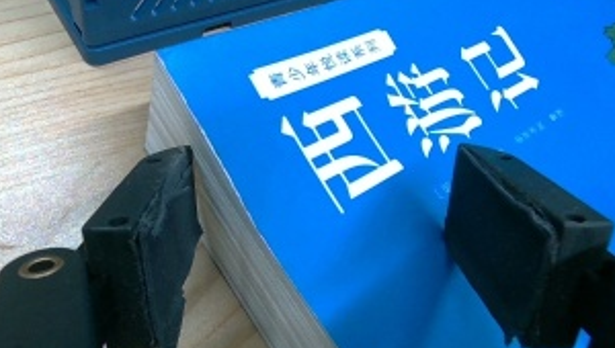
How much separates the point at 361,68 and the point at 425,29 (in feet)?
0.101

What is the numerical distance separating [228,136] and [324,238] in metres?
0.032

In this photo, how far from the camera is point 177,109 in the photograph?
0.348ft

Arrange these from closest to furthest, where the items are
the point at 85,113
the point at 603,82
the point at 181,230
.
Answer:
the point at 181,230 < the point at 85,113 < the point at 603,82

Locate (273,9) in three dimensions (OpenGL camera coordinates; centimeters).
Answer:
(-1.3, 6.1, -16.7)

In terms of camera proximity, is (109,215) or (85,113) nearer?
(109,215)

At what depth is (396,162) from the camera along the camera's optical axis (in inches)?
4.61

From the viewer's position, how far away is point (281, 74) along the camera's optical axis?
0.115 metres

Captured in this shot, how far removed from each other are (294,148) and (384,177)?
2.5 centimetres

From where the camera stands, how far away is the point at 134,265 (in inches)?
2.67

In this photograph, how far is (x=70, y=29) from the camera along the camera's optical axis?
13.4 centimetres

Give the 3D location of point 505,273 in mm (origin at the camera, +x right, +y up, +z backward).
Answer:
(36, -18, -82)

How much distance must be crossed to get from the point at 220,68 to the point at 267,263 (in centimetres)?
4.8

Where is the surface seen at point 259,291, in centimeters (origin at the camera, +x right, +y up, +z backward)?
(-1.2, -2.9, -10.6)

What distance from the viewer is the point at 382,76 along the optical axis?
128 mm

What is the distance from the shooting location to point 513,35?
15.4 centimetres

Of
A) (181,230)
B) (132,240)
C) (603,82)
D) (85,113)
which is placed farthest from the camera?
(603,82)

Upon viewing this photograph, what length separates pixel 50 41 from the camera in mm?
135

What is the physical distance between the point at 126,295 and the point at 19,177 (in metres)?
0.068

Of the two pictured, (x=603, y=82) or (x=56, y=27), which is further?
(x=603, y=82)

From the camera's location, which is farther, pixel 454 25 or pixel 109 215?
pixel 454 25

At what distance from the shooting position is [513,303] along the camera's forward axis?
80 mm

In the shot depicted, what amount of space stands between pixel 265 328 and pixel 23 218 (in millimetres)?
68
